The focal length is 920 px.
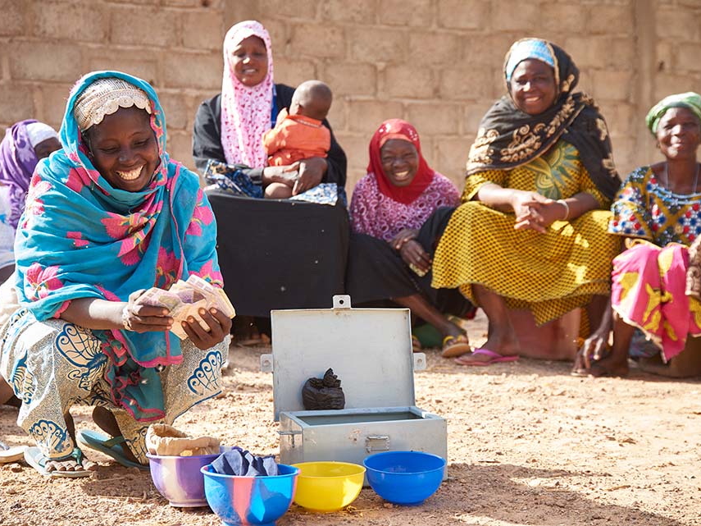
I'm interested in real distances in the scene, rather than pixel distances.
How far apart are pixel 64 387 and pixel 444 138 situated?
22.7ft

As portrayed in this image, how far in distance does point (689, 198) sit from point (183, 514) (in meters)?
4.11

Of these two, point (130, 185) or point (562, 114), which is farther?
point (562, 114)

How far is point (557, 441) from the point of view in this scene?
13.1 feet

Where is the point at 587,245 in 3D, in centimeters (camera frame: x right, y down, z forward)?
(154, -11, 597)

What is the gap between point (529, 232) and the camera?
245 inches

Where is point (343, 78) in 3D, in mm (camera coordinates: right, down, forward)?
(-75, -1862, 9281)

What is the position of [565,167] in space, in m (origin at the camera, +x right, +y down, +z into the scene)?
(1.46, -0.65, 6.26)

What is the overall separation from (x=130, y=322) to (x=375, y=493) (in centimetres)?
102

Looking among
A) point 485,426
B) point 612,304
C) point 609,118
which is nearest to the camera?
point 485,426

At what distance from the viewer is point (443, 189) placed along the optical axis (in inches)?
269

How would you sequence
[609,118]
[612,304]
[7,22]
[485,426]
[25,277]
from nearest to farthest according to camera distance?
[25,277] → [485,426] → [612,304] → [7,22] → [609,118]

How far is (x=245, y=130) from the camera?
664 cm

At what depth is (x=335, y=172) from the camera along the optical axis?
6593 millimetres

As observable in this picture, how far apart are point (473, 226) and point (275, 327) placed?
2968mm

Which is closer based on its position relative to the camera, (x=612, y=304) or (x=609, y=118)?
(x=612, y=304)

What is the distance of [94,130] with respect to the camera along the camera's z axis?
3311 mm

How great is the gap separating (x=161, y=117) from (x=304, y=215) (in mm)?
2741

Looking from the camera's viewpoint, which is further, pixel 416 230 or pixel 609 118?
pixel 609 118

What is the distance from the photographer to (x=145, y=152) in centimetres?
334

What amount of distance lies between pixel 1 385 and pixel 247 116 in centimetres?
301

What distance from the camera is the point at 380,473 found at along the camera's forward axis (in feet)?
9.70

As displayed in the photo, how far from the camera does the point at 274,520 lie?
272cm
